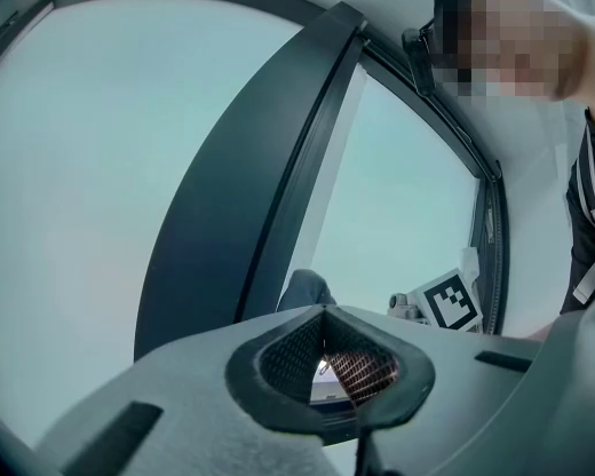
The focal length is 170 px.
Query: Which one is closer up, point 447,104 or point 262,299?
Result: point 262,299
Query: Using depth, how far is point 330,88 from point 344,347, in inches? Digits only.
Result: 12.2
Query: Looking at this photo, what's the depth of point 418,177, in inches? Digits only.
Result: 17.0
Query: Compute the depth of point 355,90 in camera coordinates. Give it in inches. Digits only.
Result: 13.9
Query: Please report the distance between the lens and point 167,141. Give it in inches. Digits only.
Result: 10.7
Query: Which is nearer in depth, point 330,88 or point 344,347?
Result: point 344,347
